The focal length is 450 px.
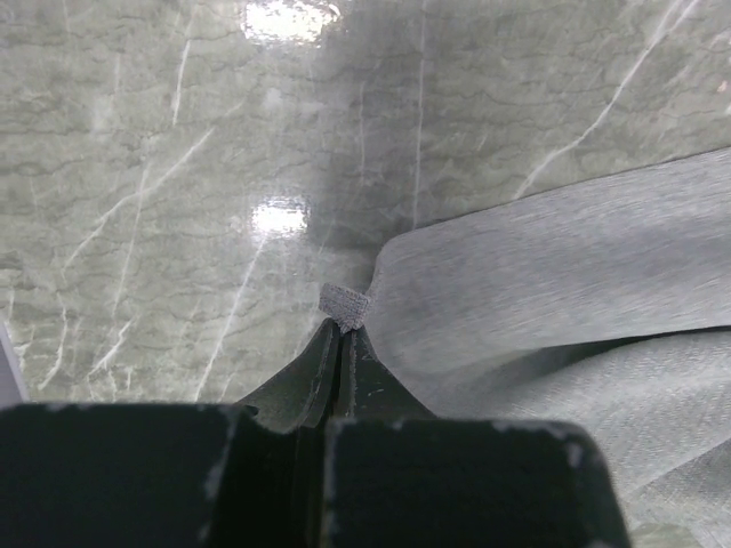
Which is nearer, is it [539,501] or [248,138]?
[539,501]

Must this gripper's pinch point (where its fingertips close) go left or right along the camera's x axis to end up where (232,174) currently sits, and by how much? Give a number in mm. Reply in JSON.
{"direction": "left", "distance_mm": 48}

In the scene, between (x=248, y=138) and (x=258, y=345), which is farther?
(x=258, y=345)

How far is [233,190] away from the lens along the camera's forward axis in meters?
0.19

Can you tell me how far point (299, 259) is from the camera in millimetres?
200

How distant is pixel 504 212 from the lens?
7.56 inches

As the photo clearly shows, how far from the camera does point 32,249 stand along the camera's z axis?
0.20m

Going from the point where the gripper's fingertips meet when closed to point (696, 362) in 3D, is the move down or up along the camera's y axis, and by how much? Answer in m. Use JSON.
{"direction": "down", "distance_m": 0.026}

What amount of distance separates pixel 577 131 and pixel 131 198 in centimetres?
18.5

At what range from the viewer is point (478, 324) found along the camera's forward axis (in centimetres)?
21.3

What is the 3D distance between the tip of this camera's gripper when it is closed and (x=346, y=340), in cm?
2.8

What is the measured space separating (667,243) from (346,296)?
0.508ft

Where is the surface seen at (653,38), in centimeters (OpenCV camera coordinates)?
(10.7, -8.8, 16.3)

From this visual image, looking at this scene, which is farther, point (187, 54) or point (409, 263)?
point (409, 263)

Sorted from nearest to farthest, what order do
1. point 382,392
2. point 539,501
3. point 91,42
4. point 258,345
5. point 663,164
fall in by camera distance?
point 539,501
point 382,392
point 91,42
point 663,164
point 258,345

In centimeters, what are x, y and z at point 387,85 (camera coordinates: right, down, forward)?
(0.9, -7.3, 16.9)

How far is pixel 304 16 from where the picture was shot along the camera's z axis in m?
0.16

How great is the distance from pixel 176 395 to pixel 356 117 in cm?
16.8

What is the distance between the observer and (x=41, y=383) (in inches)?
9.01

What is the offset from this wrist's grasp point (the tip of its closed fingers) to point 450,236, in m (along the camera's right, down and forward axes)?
(0.044, -0.035, 0.047)

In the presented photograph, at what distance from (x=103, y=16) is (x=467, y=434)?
0.19 m

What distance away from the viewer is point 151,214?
0.622ft

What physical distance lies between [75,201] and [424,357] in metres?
0.17

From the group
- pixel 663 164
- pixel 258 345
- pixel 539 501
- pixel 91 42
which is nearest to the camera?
pixel 539 501

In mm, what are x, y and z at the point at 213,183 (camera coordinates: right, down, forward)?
(-62, -39, 184)

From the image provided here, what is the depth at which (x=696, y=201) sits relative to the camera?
7.56 inches

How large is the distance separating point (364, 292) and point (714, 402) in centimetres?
19.4
